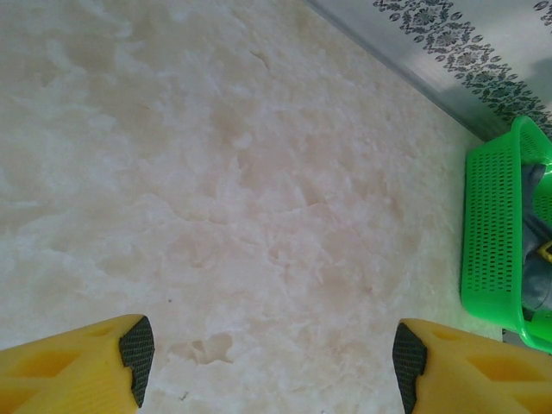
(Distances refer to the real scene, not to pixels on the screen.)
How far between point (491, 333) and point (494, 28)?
1.643ft

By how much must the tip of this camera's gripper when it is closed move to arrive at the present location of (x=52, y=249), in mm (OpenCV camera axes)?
(-161, -5, 153)

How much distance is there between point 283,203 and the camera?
1.224 feet

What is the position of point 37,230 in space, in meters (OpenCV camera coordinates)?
(-0.168, 0.015, 0.243)

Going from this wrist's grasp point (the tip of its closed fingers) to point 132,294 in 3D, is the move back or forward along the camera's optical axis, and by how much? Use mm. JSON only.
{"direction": "forward", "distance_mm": 180}

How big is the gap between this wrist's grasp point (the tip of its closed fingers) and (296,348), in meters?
0.287

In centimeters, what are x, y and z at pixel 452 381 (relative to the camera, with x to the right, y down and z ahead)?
(3.6, 3.3, 6.5)

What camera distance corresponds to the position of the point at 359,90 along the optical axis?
18.74 inches

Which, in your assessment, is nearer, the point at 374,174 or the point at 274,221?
the point at 274,221

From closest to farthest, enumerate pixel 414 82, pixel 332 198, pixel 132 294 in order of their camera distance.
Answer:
pixel 132 294 → pixel 332 198 → pixel 414 82

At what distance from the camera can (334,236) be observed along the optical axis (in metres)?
0.411

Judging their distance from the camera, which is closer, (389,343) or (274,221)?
(274,221)

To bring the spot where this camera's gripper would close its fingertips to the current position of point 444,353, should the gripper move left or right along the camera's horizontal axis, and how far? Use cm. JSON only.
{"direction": "right", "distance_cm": 3.6}

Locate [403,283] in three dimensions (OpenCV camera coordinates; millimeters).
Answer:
(187, 103, 476)

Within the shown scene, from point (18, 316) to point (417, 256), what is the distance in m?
0.479

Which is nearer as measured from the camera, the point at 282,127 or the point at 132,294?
the point at 132,294

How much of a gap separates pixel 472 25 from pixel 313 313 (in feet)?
1.495

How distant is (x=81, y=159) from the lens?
10.44 inches

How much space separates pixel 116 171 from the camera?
0.279m

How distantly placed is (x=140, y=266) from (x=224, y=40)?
0.807 feet

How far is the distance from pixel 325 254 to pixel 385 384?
18.9 centimetres

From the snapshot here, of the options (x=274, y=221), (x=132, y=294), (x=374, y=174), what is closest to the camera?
(x=132, y=294)

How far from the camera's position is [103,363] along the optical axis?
6.9 centimetres

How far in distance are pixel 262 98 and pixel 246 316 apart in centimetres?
23.1

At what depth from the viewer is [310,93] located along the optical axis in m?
0.421

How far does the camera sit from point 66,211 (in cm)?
25.5

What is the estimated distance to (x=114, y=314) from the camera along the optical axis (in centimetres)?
26.4
